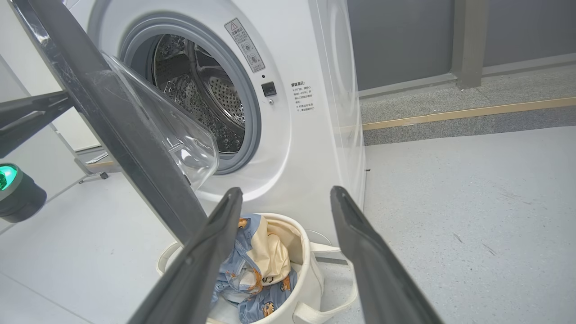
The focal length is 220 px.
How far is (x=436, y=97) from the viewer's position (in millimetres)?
1011

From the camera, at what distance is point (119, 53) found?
44.7 centimetres

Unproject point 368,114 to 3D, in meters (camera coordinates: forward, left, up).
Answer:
(1.065, -0.401, 0.229)

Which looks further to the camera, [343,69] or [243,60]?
[343,69]

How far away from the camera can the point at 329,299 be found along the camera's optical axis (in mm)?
530

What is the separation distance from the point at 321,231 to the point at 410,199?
1.241 feet

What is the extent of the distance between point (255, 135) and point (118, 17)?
341mm

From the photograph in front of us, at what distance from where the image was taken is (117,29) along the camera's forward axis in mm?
419

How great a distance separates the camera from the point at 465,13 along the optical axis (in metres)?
0.862

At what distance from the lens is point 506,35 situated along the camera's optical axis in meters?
0.917

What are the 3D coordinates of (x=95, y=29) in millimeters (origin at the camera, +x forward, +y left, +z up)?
(423, 381, 266)

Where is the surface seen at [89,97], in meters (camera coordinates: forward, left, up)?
(0.186, 0.171, 0.057)

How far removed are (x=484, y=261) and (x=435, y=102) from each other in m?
0.724

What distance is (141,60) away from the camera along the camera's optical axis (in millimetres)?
474

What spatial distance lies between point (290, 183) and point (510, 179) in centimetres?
73.5

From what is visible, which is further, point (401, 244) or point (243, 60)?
point (401, 244)

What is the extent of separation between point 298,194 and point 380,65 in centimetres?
101.1

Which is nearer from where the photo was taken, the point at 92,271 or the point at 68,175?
the point at 92,271

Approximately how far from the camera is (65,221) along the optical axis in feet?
4.564

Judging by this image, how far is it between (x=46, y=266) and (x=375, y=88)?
192.8 cm

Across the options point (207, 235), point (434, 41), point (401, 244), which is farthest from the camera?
point (434, 41)

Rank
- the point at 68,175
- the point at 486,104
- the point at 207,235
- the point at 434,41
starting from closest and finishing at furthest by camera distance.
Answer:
the point at 207,235
the point at 486,104
the point at 434,41
the point at 68,175

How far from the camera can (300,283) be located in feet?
1.152
